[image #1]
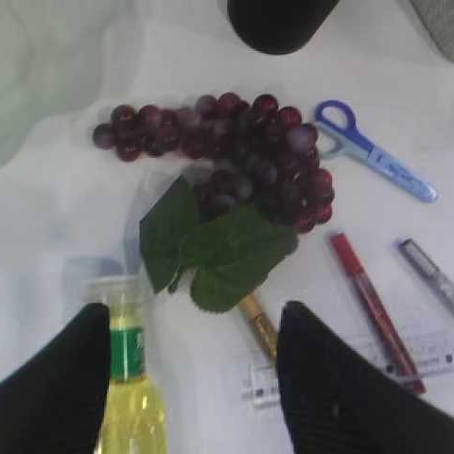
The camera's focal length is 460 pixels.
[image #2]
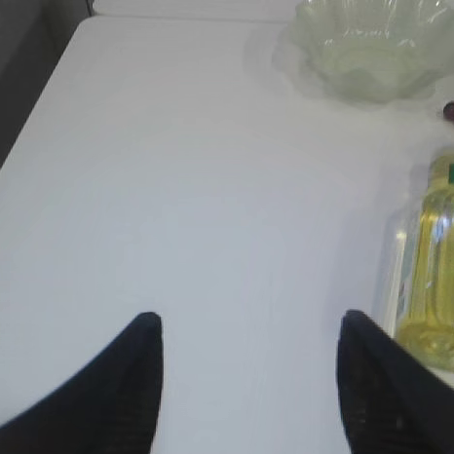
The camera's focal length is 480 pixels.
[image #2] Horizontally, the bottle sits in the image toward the right.
